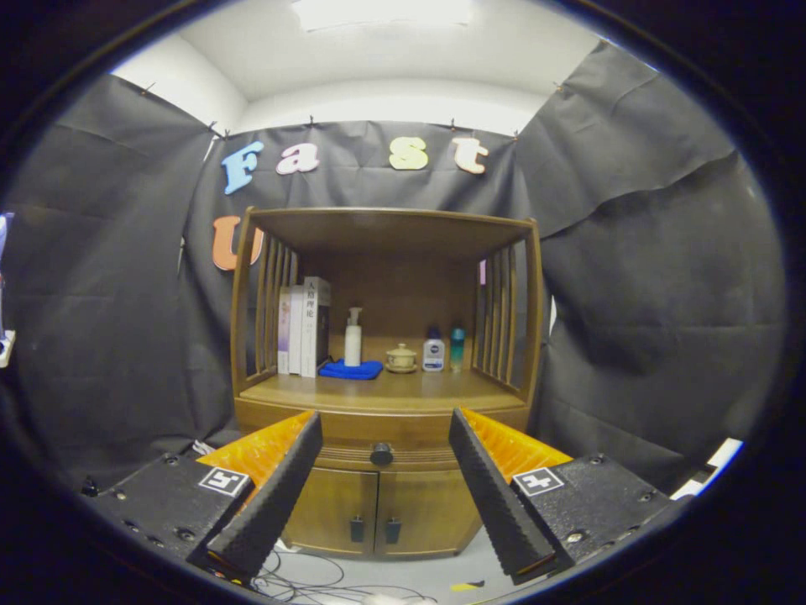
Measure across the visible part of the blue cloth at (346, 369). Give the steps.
True span ≈ 14.3 cm
Opposite edges: (323, 368), (380, 371)
Span in the image = √((380 - 323)² + (371 - 368)²) = 57 px
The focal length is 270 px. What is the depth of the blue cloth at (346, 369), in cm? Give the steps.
Depth = focal length · true span / span in the image = 270 · 14.3 / 57 = 67.7 cm
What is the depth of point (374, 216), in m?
0.46
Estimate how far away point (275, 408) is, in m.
0.40
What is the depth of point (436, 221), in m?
0.47
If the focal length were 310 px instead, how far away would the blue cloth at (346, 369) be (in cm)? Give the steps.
Depth = focal length · true span / span in the image = 310 · 14.3 / 57 = 77.8 cm
